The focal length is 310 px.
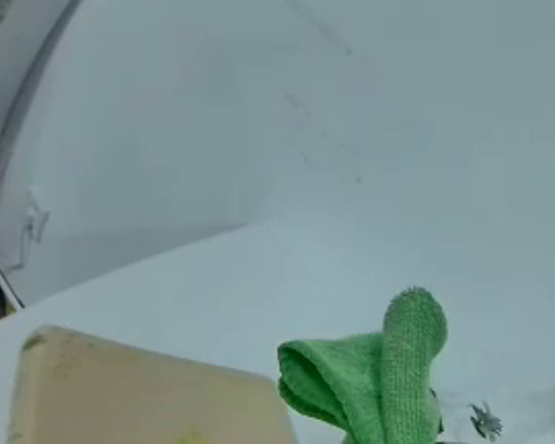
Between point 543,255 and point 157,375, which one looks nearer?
point 157,375

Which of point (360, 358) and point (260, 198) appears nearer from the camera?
point (360, 358)

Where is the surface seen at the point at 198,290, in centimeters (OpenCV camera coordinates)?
(-8.3, 6.8, 33.1)

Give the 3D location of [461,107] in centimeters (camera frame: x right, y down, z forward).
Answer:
(27.9, -20.0, 44.1)

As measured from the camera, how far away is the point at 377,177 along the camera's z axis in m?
0.497

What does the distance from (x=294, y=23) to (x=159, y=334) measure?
1.695 feet

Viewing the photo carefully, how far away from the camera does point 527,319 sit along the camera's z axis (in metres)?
0.420

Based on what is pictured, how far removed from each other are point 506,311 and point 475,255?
0.421ft

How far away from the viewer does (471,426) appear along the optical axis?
0.398 m

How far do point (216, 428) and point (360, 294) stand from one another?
0.404 metres

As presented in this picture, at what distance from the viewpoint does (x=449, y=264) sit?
0.466 m

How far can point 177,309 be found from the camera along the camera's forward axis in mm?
293

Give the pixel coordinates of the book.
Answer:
[114,428]

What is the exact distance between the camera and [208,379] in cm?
19.0

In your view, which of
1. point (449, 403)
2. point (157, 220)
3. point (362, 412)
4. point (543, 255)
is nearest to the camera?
point (362, 412)

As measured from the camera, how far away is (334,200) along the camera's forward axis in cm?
52.4

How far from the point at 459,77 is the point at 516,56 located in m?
0.113

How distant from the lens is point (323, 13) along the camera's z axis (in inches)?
19.95
